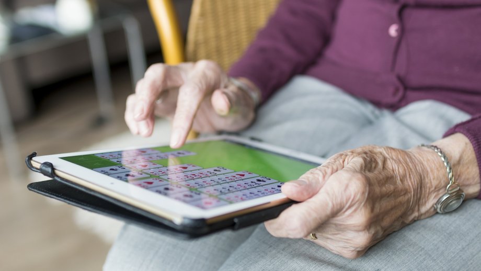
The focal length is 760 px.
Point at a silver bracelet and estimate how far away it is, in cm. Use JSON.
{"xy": [451, 188], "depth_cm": 74.0}
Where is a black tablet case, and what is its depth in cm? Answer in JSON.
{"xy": [136, 213], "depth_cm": 62.3}
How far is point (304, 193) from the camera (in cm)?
64.2
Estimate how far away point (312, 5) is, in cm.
100.7
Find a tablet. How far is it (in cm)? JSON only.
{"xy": [188, 177], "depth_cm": 69.4}
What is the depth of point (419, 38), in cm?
87.2
